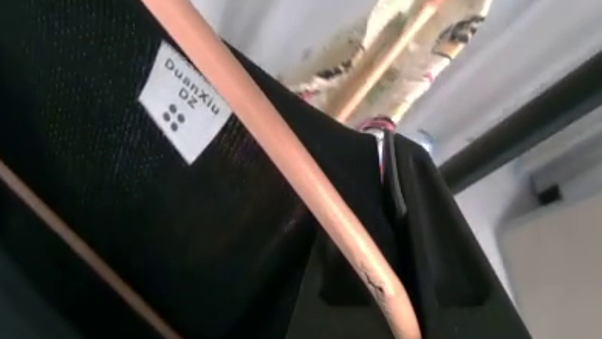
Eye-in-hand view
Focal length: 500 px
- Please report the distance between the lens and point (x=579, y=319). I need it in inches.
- ~51.5 in.
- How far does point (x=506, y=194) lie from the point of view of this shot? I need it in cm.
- ~168.7 cm.
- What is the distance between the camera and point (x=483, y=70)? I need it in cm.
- ~122.4 cm.
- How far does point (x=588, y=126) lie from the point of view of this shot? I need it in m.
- ~1.475 m.
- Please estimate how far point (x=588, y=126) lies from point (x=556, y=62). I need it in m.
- ~0.442 m.
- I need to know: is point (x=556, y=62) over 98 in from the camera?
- No.
